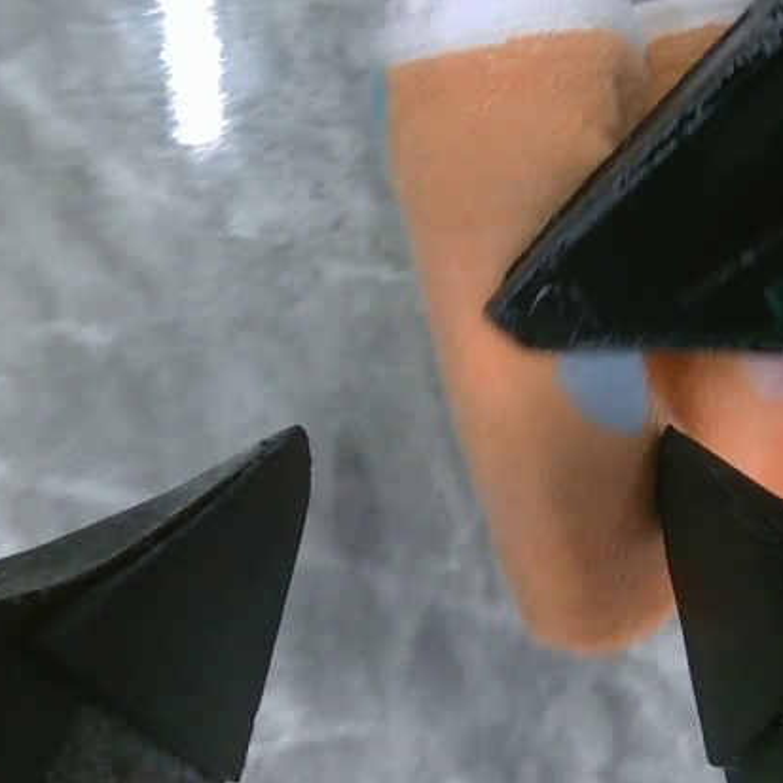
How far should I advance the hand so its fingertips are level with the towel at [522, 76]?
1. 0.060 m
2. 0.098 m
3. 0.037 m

3.

